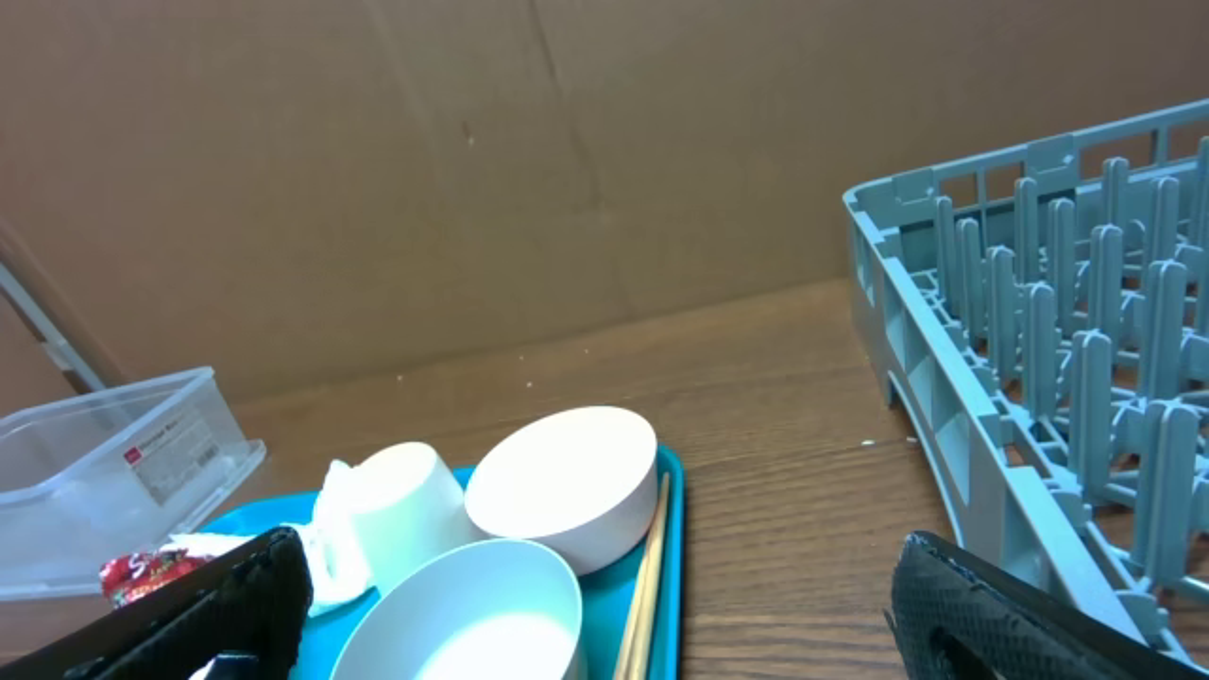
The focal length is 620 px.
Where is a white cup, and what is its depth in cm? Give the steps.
Pixel: (408, 518)
Opposite edges: (357, 538), (453, 479)
Apparent size = √((453 − 357)² + (538 − 479)²) = 113 px
Real size ≈ 5.9 cm
Depth = focal length × real size / apparent size = 620 × 5.9 / 113 = 32.4 cm
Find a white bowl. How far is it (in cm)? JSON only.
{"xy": [560, 490], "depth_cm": 35.3}
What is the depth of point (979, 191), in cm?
47.3
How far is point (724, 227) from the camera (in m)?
0.59
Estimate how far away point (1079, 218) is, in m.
0.45
